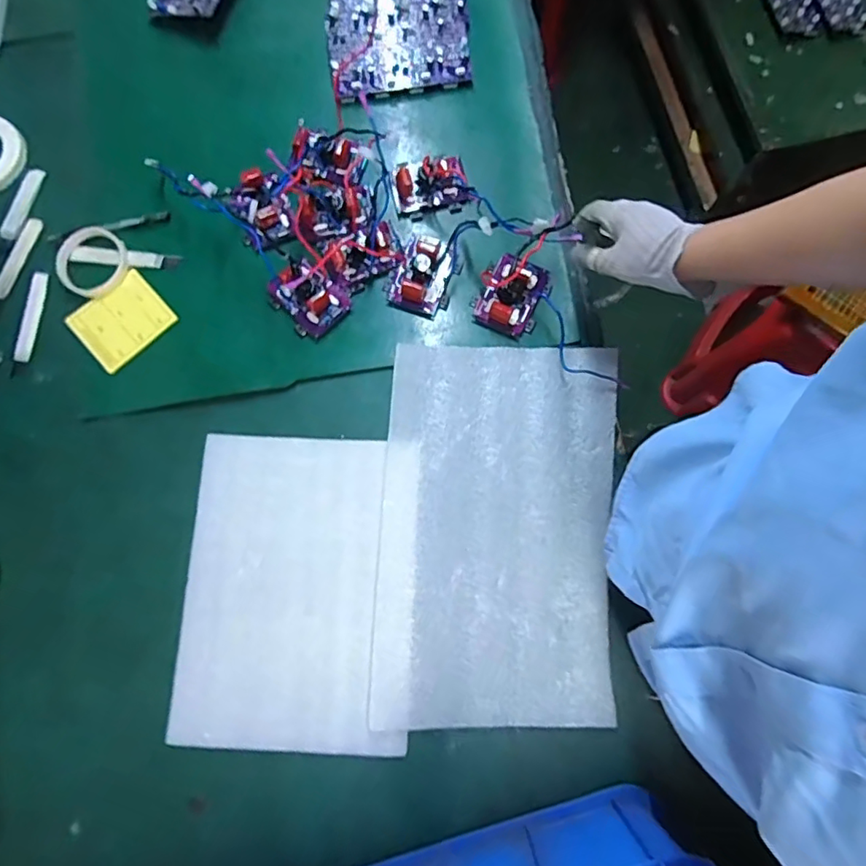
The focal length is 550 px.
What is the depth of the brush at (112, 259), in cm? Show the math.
Edge pixels: (72, 253), (177, 264)
Real size parallel to the image plane ≈ 13.7 cm
Size in the image = √((177 − 72)² + (264 − 253)²) = 106 px
Distance from the camera = focal length × real size / size in the image = 550 × 13.7 / 106 = 71.1 cm
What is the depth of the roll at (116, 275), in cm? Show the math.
Edge pixels: (54, 263), (129, 263)
Real size parallel to the image plane ≈ 9.5 cm
Size in the image = 129 − 54 = 75 px
Distance from the camera = focal length × real size / size in the image = 550 × 9.5 / 75 = 69.7 cm
